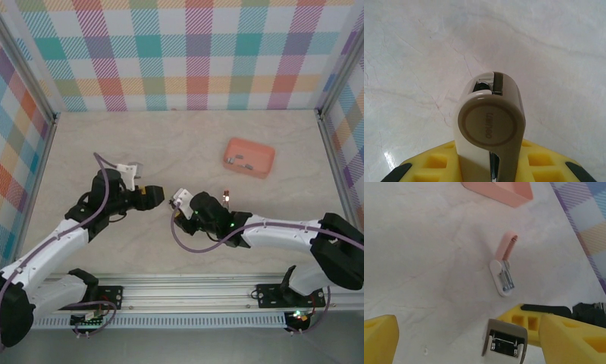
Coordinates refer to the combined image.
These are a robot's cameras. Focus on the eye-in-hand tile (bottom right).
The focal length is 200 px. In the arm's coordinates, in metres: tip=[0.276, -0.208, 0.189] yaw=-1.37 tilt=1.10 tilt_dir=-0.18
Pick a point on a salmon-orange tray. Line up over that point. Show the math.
Salmon-orange tray: pixel (490, 194)
Spot straight below the gripper: (373, 348)
Offset right in the image ≈ 0.165 m
Offset up in the image ≈ 0.295 m
Image right, in the arm's axes = (cos(yaw), sin(yaw)) = (cos(-1.37), sin(-1.37)) = (0.199, -0.980)
Image up, in the arm's axes = (-sin(yaw), cos(yaw)) = (0.980, 0.199)
Move = offset right × image right + offset up × image up = 0.165 × (0.199, -0.980) + 0.295 × (0.980, 0.199) = (0.322, -0.103) m
Goal = tip + move = (0.276, -0.208) + (0.322, -0.103) = (0.598, -0.311) m
Length of the move = √(0.322² + (-0.103)²) = 0.338 m
Already lined up (within 0.02 m)? 0.338 ≥ 0.02, so no
